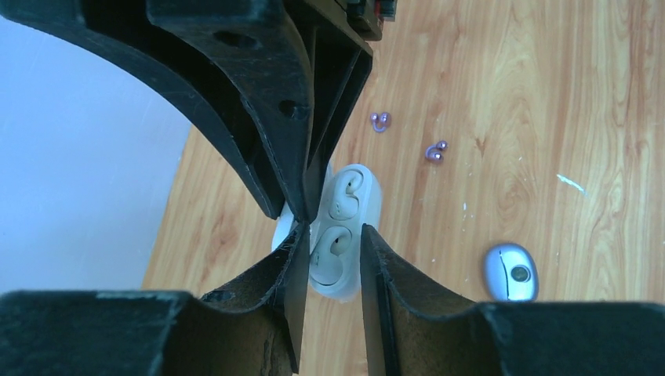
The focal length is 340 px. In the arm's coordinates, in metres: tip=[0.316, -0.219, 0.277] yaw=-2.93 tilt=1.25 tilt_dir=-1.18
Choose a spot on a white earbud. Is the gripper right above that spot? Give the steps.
White earbud: pixel (326, 269)
Spot straight below the gripper: (345, 234)
Offset right in the picture ≈ -0.008 m
Offset up in the picture ≈ -0.017 m
Picture right, in the arm's axes = (cos(yaw), sin(yaw)) = (cos(-2.93), sin(-2.93)) = (-0.978, -0.210)
Picture up, in the arm's axes = (-sin(yaw), cos(yaw)) = (0.210, -0.978)
Move = offset right · picture right + offset up · picture up = -0.008 · (-0.978, -0.210) + (-0.017) · (0.210, -0.978) = (0.004, 0.018) m
Goal = tip + move = (0.316, -0.219) + (0.004, 0.018) = (0.320, -0.201) m
Distance to move = √(0.004² + 0.018²) = 0.018 m
Lined up (within 0.02 m)? 0.018 < 0.02, so yes
